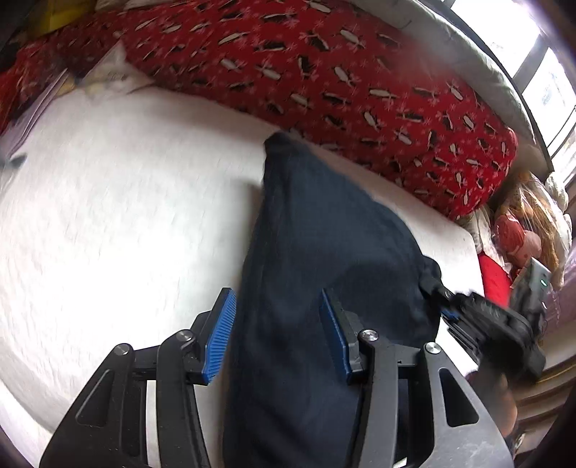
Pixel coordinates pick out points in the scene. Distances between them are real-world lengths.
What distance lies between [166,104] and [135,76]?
0.450 ft

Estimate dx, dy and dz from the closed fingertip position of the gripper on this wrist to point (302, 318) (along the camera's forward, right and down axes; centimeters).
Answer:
(1.7, 1.5, 2.2)

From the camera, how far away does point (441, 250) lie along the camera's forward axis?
335mm

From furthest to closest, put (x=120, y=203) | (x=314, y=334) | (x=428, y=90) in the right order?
(x=428, y=90) → (x=120, y=203) → (x=314, y=334)

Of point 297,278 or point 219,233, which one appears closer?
point 297,278

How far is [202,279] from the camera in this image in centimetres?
19.2

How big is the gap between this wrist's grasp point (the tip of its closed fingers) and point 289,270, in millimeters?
35

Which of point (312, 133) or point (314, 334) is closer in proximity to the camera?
point (314, 334)

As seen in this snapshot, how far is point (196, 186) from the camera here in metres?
0.239

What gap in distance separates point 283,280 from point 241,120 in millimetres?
304

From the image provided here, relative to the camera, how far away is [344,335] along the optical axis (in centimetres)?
7.9

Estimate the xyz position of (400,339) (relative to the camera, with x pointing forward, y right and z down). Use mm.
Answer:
(164, 109, 93)

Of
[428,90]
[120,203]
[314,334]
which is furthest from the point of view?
[428,90]

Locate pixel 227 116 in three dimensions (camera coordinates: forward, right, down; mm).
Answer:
(333, -92, -210)

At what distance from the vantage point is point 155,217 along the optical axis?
0.203 m

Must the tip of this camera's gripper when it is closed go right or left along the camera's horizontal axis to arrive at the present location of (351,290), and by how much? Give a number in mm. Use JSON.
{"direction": "right", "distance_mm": 59}

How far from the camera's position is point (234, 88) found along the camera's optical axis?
13.16 inches

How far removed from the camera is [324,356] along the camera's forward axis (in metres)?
0.139

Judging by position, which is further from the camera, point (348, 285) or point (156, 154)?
point (156, 154)

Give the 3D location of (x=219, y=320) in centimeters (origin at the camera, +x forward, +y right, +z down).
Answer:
(9.1, -2.7, 3.7)

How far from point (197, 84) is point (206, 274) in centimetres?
35.9

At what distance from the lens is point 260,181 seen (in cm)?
27.7

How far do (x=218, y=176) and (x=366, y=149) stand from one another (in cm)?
32.1

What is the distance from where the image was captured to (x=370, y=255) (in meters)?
0.184

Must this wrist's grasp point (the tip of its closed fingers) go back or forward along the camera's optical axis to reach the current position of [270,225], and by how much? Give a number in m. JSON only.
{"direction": "forward", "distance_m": 0.050}

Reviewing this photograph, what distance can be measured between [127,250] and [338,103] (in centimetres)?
39.9

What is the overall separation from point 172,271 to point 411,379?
19.7 centimetres
